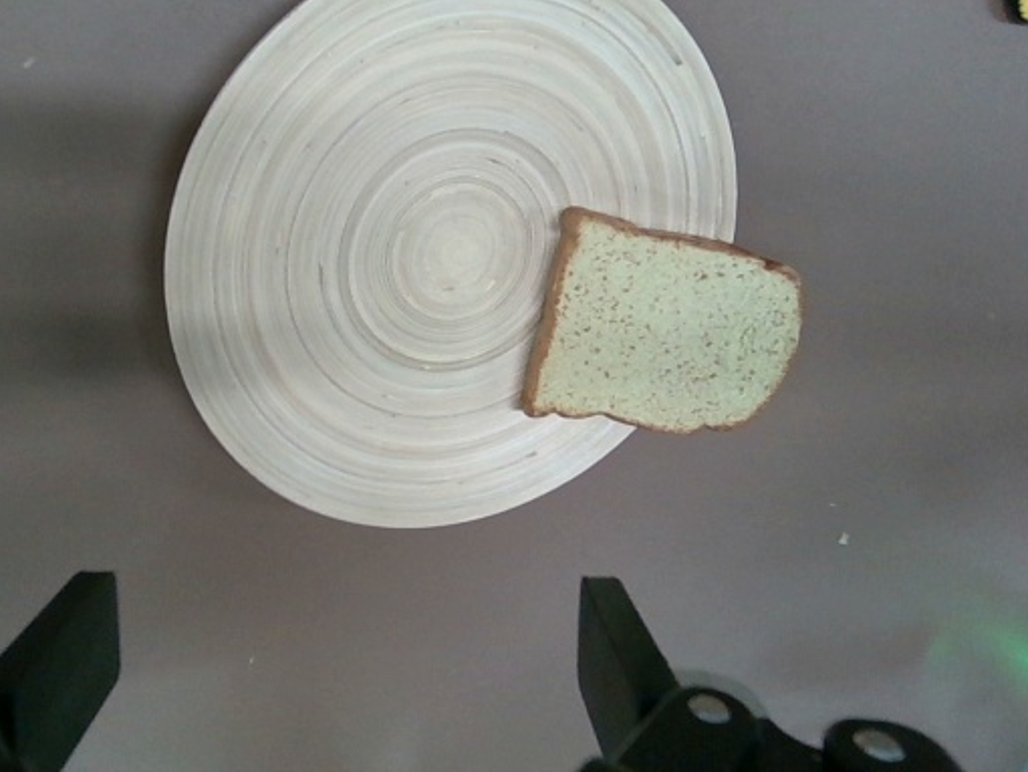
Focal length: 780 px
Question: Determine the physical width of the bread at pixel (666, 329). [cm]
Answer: Roughly 14 cm

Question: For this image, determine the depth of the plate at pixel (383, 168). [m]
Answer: Roughly 0.37 m

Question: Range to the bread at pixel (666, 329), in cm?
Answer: Roughly 42 cm

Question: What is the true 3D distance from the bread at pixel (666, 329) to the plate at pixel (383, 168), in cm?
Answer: Roughly 17 cm

